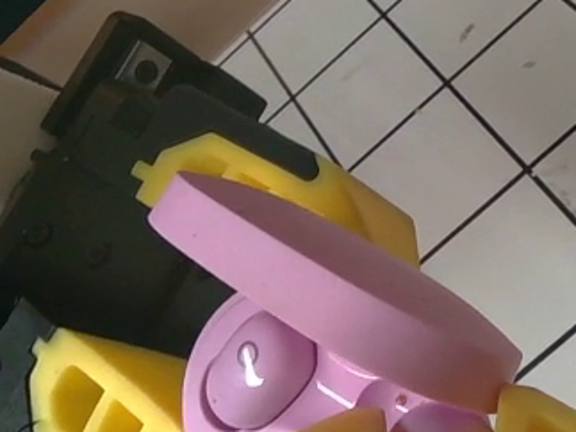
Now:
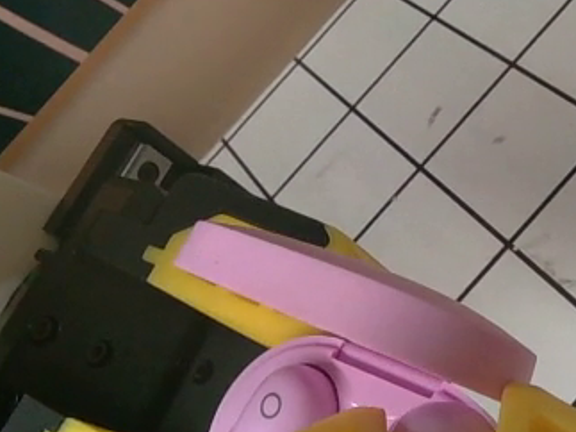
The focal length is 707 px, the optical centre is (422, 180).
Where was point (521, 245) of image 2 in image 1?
[540, 172]
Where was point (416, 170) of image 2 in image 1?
[442, 85]
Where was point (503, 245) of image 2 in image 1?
[522, 170]
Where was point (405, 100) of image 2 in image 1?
[438, 13]
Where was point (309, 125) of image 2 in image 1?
[338, 27]
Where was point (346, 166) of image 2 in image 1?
[372, 74]
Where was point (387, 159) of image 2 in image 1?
[414, 71]
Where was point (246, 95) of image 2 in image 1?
out of view
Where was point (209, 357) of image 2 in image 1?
hidden
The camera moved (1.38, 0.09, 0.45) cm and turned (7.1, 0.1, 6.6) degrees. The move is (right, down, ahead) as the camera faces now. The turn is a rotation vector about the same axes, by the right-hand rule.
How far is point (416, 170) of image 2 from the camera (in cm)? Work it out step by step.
Same point in image 1: (442, 85)
Lens distortion: small
With the camera's turn undone = (442, 85) rotated by (-7.1, -0.1, -6.6) degrees = (435, 171)
Shift in x = 435 - 416 = 19 px
Pixels from centre = 435 - 422 = 13 px
Depth = (focal length * move right - pixels from centre * move ahead) / shift = (707 * 1.38 - 13 * 0.45) / 19 = (975.66 - 5.85) / 19 = 969.81 / 19 = 51.0 cm
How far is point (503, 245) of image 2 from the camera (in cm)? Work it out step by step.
Same point in image 1: (522, 170)
Lens distortion: small
With the camera's turn undone = (522, 170) rotated by (-7.1, -0.1, -6.6) degrees = (524, 246)
Shift in x = 524 - 503 = 21 px
Pixels from centre = 524 - 422 = 102 px
Depth = (focal length * move right - pixels from centre * move ahead) / shift = (707 * 1.38 - 102 * 0.45) / 21 = (975.66 - 45.9) / 21 = 929.76 / 21 = 44.3 cm
